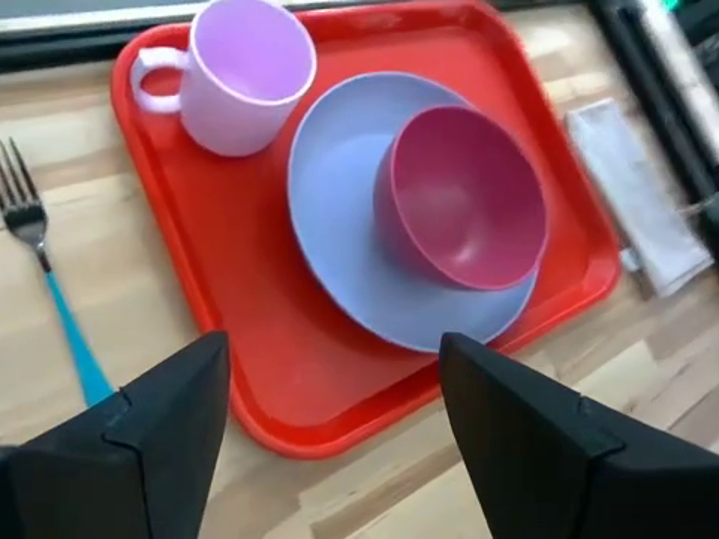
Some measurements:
**Question:** Seen from the reverse side of a transparent slide of this photo, which side of the pale pink plastic mug at (x=246, y=65) is the blue-handled fork at (x=6, y=171) on: left or right?
**Answer:** Right

**Question:** If this image were displayed normally, would the pale pink plastic mug at (x=246, y=65) show up on the right or left half?
**Answer:** Left

**Question:** Are both of these false from the camera's view: 'the blue-handled fork at (x=6, y=171) is right of the gripper' and 'the gripper is left of the blue-handled fork at (x=6, y=171)'?
**Answer:** Yes

**Question:** Reading the picture as a north-up map, is the blue-handled fork at (x=6, y=171) further north than the pale pink plastic mug at (x=246, y=65)?
**Answer:** No

